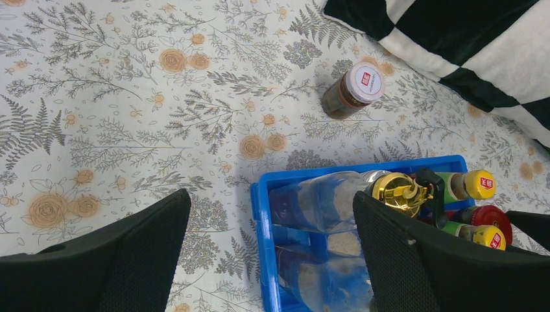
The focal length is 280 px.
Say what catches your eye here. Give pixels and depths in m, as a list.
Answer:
- loose jar (353,94): 0.407 m

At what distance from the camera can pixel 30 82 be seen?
0.37 metres

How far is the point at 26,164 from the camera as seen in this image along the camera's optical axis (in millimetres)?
352

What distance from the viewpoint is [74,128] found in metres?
0.38

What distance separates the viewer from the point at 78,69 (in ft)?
1.28

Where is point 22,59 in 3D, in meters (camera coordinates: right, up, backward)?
(-0.343, 0.134, -0.373)

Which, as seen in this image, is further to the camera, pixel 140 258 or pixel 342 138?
pixel 342 138

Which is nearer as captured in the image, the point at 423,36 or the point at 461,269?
the point at 461,269

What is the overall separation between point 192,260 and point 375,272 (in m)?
0.33

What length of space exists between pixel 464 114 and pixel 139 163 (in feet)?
2.07

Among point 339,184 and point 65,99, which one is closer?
point 339,184

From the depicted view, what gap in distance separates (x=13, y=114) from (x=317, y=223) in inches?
16.10

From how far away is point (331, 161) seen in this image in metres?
0.48

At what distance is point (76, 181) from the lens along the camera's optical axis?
36.5 cm

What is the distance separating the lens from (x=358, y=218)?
0.14 meters

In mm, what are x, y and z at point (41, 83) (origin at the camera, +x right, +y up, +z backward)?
(-318, 102, -374)

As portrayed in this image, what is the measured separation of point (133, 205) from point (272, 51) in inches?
12.98

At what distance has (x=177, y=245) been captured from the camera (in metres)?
0.13
